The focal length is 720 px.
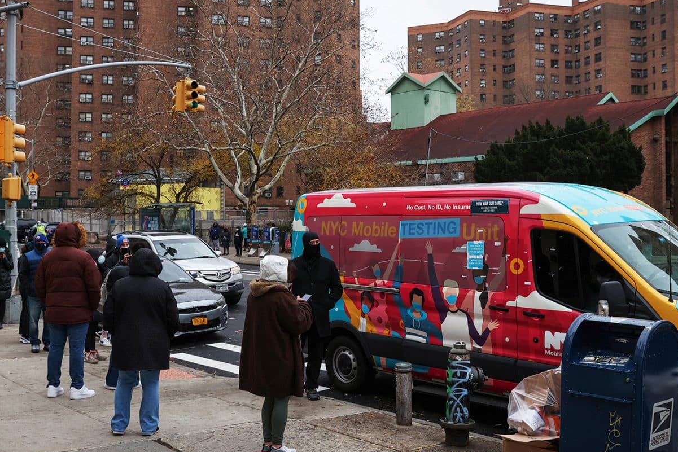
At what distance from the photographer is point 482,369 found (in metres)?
7.27

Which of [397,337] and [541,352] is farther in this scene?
[397,337]

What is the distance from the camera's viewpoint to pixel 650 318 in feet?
20.5

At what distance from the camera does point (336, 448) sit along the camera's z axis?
621cm

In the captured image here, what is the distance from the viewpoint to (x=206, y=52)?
38.7m

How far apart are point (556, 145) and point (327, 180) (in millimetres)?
13650

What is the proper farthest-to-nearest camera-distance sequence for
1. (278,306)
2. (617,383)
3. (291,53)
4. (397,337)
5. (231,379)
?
1. (291,53)
2. (231,379)
3. (397,337)
4. (278,306)
5. (617,383)

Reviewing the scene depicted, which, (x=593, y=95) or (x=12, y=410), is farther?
(x=593, y=95)

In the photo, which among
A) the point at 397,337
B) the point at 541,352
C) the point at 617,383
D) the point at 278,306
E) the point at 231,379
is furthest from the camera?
the point at 231,379

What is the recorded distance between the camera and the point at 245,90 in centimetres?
3879

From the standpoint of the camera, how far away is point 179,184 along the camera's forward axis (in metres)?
51.5

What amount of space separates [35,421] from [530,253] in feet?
16.5

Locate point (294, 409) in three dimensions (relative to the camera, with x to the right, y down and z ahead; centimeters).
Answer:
(-48, 197, 782)

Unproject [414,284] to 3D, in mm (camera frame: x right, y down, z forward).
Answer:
(823, 634, 8009)

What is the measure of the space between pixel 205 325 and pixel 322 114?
25669mm

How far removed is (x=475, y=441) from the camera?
6.67 m

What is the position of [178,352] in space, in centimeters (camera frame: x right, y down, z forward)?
(-272, 213, 1212)

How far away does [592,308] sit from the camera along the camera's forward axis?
6691 mm

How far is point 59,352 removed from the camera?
7797 mm

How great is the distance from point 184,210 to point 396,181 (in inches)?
673

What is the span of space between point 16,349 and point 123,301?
631 cm

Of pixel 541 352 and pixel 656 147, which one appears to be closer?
pixel 541 352

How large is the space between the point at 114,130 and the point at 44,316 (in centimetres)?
4605
